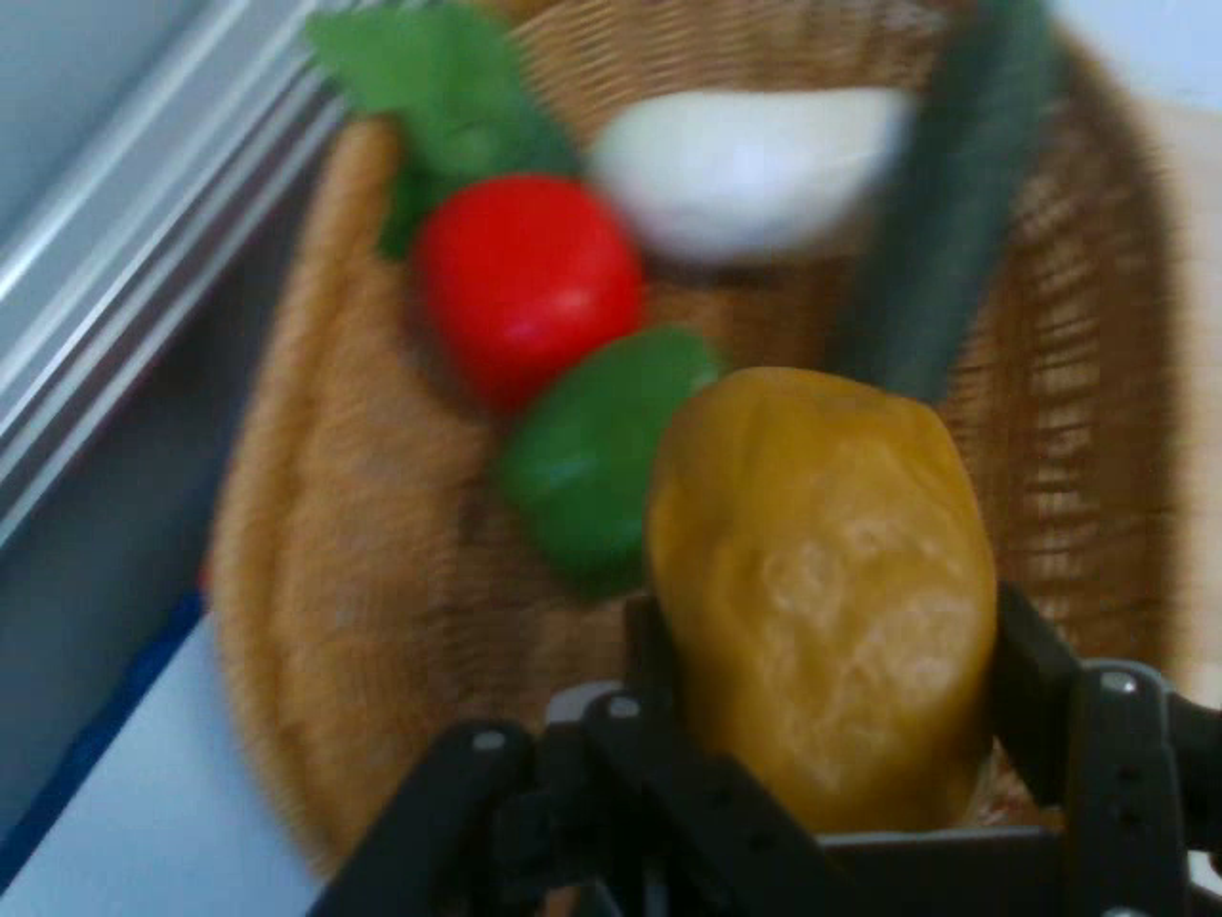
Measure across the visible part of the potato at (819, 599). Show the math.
True size ≈ 4.7 cm
Endpoints: (659, 599), (995, 599)
Apparent size = 995 - 659 = 336 px
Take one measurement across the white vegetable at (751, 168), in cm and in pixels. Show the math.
True size ≈ 5.5 cm
Endpoints: (750, 92), (753, 265)
Apparent size = √((753 - 750)² + (265 - 92)²) = 173 px
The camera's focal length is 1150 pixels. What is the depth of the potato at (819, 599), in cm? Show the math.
Distance = focal length × true size / apparent size = 1150 × 4.7 / 336 = 16.1 cm
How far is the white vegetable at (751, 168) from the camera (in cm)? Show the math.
Distance = focal length × true size / apparent size = 1150 × 5.5 / 173 = 36.6 cm
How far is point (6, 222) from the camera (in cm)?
44.3
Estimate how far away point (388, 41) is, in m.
0.364
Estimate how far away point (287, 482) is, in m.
0.345
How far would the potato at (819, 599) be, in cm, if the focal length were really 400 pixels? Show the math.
Distance = focal length × true size / apparent size = 400 × 4.7 / 336 = 5.6 cm
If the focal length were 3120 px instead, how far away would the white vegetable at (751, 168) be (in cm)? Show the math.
Distance = focal length × true size / apparent size = 3120 × 5.5 / 173 = 99.2 cm
